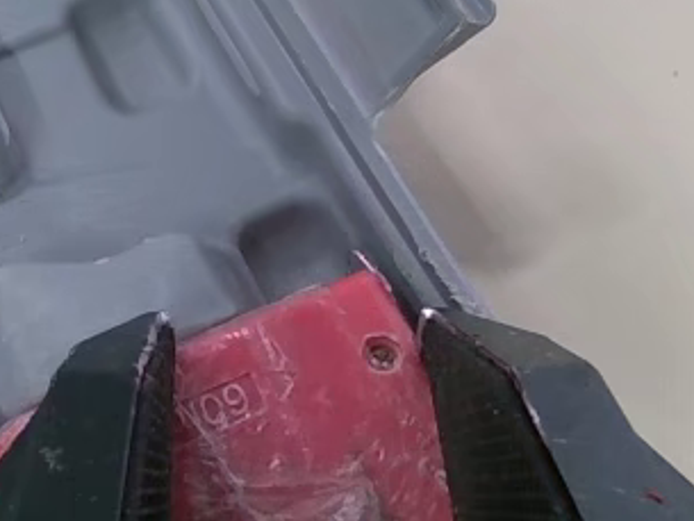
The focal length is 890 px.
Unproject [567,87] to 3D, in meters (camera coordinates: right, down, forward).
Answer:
(0.033, -0.026, 0.140)

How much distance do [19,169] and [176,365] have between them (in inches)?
1.65

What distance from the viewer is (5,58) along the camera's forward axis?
0.129 meters

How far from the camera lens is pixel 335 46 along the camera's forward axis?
11.6 centimetres

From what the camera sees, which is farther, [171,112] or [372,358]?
[171,112]

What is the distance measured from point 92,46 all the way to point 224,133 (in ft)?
0.088

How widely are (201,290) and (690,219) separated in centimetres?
7.0

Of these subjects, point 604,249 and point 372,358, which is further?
point 604,249

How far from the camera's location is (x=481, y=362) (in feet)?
0.275

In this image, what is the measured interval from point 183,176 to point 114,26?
3.0 cm

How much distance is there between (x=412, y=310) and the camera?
111 mm

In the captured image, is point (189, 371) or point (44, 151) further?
point (44, 151)

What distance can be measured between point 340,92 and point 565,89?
4.2 cm

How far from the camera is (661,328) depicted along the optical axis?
0.409 feet

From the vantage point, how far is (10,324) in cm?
10.7

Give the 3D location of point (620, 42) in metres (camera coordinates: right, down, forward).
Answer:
(0.042, -0.034, 0.145)

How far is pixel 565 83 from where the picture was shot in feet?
0.461

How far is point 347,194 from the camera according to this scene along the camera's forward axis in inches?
4.53

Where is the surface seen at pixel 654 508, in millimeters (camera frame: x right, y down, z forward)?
(22, 18, 66)

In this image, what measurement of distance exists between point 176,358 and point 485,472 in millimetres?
37

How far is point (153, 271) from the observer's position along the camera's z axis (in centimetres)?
11.0
